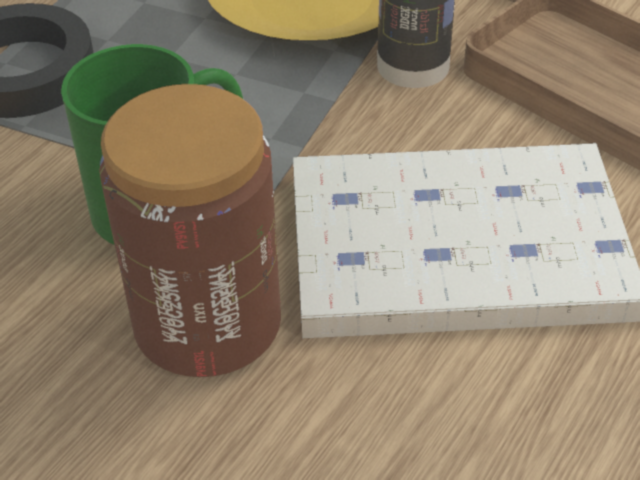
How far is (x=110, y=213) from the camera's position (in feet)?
1.87

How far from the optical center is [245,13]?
0.88 meters

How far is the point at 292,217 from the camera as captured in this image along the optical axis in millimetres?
732

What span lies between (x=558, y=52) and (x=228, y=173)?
0.40 m

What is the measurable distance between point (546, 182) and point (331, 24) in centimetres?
24.4

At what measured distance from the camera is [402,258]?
2.223ft

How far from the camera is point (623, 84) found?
0.82m

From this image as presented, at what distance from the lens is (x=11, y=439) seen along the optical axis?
0.61 meters

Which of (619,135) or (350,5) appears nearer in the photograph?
(619,135)

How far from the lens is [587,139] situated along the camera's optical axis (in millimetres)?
778

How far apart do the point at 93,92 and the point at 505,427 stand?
12.80 inches

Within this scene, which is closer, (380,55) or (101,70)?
(101,70)

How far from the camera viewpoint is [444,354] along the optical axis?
650mm

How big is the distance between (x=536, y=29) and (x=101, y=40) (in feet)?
1.12

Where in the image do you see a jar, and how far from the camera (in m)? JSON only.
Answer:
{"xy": [194, 227], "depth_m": 0.547}

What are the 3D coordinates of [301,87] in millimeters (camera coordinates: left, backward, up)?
(14, -825, 114)

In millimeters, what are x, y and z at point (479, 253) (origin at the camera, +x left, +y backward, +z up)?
(-98, -680, -8)

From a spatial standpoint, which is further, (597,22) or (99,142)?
(597,22)
